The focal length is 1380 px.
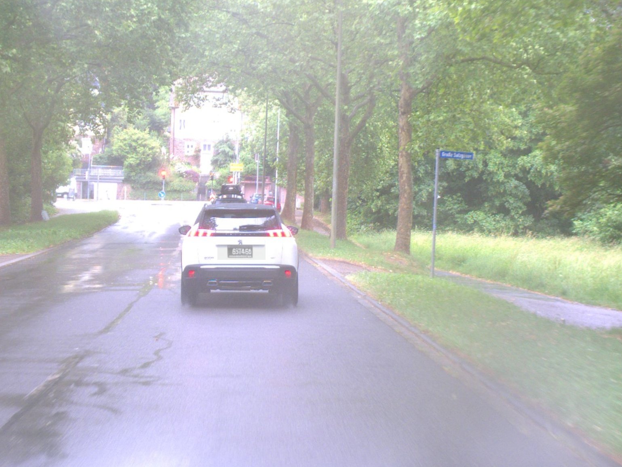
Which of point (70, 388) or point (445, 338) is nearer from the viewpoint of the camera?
point (70, 388)

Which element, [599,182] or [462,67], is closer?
[599,182]

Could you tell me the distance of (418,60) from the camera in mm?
40271

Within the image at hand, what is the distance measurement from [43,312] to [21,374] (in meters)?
6.27

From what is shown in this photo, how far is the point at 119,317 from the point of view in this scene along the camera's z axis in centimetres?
1818

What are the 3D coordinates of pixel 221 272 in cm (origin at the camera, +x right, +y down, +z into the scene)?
(-128, 55, 1970)

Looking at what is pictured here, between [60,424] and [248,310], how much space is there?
10.0m

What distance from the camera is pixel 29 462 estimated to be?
8120mm

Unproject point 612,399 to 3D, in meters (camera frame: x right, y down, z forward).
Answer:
(2.16, 1.18, 9.98)

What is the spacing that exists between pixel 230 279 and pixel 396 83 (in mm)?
30157

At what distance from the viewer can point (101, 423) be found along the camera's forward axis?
9.50m

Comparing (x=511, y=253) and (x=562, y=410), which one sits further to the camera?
(x=511, y=253)

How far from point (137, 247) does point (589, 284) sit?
984 inches

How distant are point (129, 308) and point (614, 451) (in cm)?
1219

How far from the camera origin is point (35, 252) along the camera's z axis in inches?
1470

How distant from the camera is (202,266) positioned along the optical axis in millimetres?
19796

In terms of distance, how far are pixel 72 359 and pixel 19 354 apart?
28.6 inches

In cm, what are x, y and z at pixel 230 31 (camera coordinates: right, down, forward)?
(-291, -729, 5031)

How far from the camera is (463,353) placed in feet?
46.1

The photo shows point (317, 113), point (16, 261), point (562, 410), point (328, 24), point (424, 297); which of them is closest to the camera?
point (562, 410)

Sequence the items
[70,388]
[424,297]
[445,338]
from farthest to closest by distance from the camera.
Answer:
[424,297] → [445,338] → [70,388]

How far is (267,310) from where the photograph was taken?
64.4ft

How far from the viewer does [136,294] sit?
22.4 m
